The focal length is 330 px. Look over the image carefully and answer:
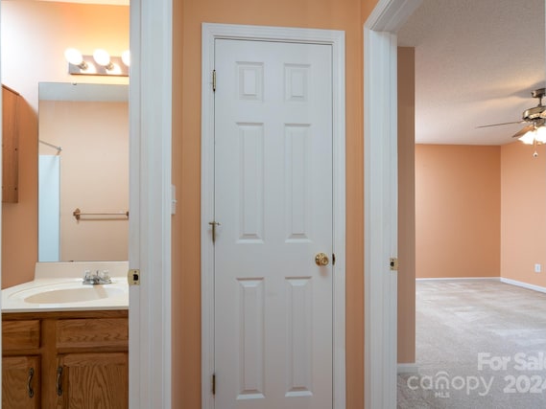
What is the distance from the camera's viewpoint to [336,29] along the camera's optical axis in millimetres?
1851

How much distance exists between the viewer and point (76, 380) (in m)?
1.48

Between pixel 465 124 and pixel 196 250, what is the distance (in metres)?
4.76

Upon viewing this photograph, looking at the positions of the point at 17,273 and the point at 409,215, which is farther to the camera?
the point at 409,215

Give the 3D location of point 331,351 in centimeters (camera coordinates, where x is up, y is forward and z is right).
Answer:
(-83, 183, 33)

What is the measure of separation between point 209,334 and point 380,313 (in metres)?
0.91

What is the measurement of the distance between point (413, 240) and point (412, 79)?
1315mm

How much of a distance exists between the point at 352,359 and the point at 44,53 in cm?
260

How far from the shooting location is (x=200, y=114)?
176 cm

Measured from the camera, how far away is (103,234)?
6.59ft

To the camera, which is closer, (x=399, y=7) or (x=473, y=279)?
(x=399, y=7)

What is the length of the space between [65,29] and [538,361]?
176 inches

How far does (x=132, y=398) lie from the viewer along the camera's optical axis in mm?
1236

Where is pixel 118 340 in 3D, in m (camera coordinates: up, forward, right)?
(-0.63, 1.51, -0.72)

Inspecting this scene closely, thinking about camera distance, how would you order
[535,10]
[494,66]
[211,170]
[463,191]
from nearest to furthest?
[211,170] → [535,10] → [494,66] → [463,191]

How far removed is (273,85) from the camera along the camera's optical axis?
1.82 meters

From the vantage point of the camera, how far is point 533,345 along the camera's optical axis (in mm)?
3222

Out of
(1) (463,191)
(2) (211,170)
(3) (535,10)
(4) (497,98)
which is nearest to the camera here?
(2) (211,170)

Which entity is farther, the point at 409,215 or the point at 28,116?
the point at 409,215

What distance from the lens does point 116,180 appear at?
2029 millimetres

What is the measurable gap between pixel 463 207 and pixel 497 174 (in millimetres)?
919

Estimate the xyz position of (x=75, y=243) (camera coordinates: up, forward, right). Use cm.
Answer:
(-24, 200, -122)

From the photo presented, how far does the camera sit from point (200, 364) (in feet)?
5.75
